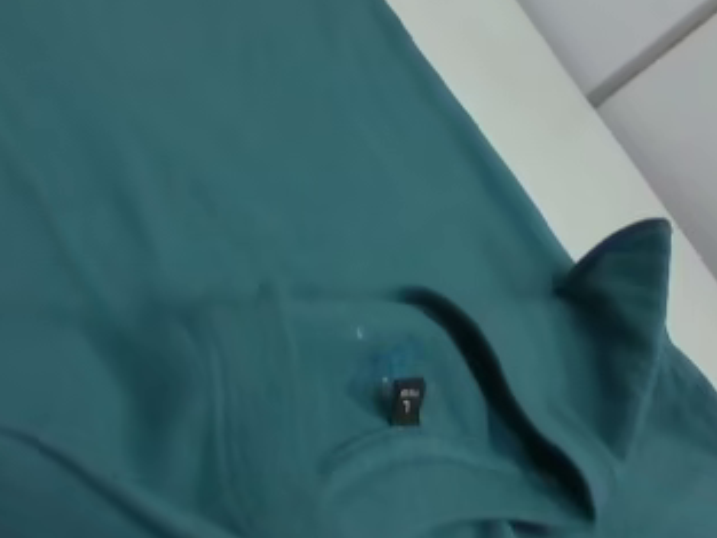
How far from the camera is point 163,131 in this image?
427mm

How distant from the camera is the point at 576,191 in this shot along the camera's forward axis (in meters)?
0.750

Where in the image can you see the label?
[402,406]

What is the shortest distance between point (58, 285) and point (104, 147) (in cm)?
6.6

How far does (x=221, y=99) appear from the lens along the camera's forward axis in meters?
0.472

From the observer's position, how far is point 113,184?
0.386 meters

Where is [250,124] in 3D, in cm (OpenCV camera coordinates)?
(-3.7, -4.9, 47.7)

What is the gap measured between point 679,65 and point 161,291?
0.598m

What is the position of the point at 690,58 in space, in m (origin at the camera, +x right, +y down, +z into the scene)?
(0.209, -0.133, 0.892)

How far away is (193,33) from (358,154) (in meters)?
0.081

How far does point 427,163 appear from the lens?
0.572 m

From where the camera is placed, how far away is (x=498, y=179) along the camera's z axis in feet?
2.008

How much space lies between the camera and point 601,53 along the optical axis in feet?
3.005

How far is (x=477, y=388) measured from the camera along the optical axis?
0.481 metres
